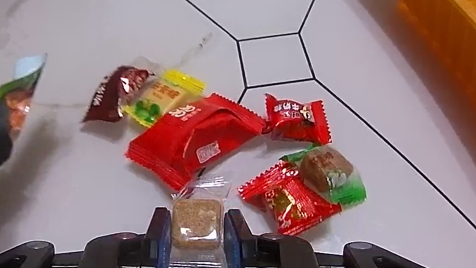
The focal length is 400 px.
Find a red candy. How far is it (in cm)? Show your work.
Position in the image: (294, 120)
Edge pixels: (295, 140), (300, 103)
Span in the image = √((300 - 295)² + (140 - 103)²) = 37 px
True span ≈ 2.0 cm
Distance from the camera = focal length · true span / span in the image = 400 · 2.0 / 37 = 21.6 cm
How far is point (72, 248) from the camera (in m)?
0.206
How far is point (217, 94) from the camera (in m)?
0.249
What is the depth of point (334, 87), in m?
0.244
